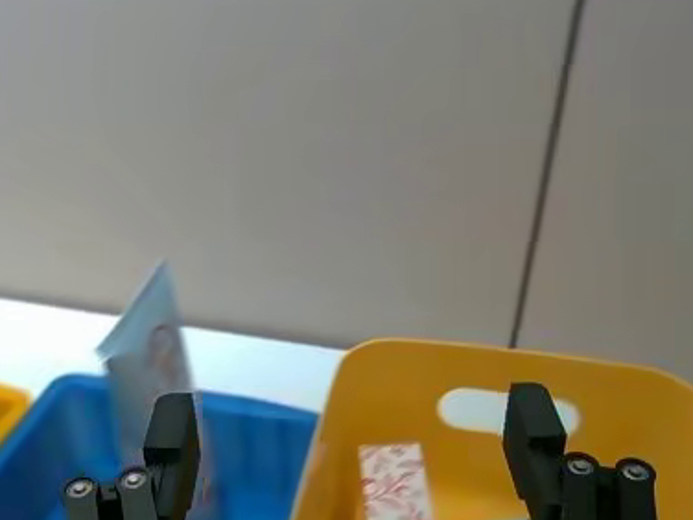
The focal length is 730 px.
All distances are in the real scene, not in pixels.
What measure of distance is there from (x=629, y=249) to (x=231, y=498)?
0.328 metres

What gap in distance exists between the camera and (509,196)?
523 millimetres

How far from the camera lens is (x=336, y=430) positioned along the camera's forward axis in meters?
0.396

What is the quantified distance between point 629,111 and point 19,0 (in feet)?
1.368

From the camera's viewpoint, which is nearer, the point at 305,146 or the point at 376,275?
the point at 305,146

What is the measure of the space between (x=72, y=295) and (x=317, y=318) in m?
0.220

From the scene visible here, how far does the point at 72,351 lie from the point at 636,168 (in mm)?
448

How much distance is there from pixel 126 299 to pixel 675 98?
0.447m

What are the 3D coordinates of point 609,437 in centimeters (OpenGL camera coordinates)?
(15.0, -10.2, -41.1)

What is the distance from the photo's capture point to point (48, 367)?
1.836 ft

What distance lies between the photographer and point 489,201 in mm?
527

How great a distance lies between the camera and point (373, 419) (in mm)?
431

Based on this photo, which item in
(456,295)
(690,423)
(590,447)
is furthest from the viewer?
(456,295)

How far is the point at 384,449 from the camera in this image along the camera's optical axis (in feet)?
1.359

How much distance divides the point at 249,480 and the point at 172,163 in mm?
246

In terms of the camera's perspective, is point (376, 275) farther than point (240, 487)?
Yes

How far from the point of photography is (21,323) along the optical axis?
0.606 metres

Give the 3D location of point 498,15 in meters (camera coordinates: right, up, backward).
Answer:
(0.094, 0.150, -0.465)

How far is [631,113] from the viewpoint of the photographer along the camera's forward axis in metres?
0.482

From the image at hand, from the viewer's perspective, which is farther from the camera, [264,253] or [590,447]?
[264,253]

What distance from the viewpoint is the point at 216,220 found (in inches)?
22.44

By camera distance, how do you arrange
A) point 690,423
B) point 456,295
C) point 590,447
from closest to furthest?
point 690,423, point 590,447, point 456,295

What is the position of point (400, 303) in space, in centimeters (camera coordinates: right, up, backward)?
(4.3, -3.5, -58.2)
